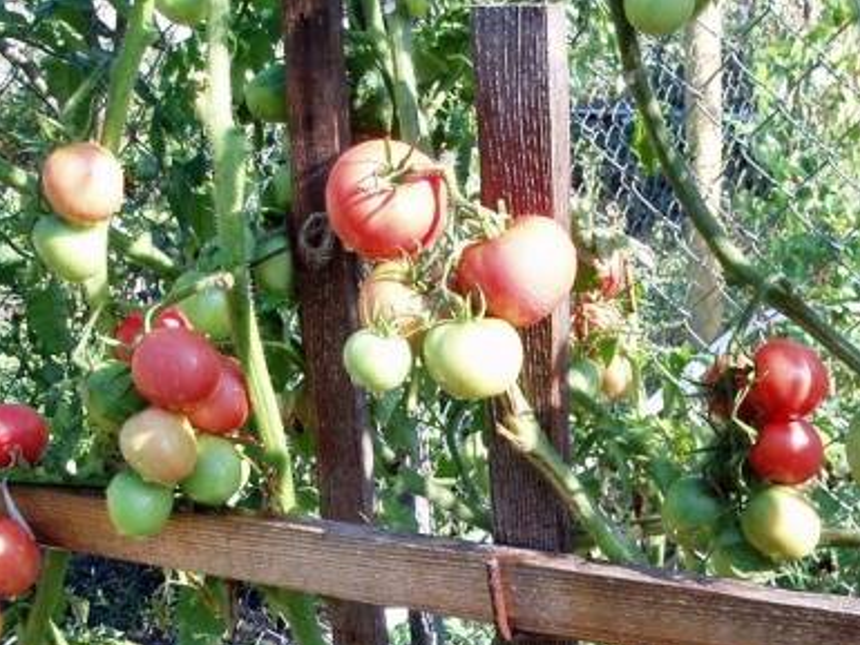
Is the breadth of the ripening tomato at pixel x=385, y=199 smaller than 0.057 metres?
nope

Depth estimate for the ripening tomato at pixel x=385, y=199, please. In m, please. No need to be exact.
approximately 1.3 metres

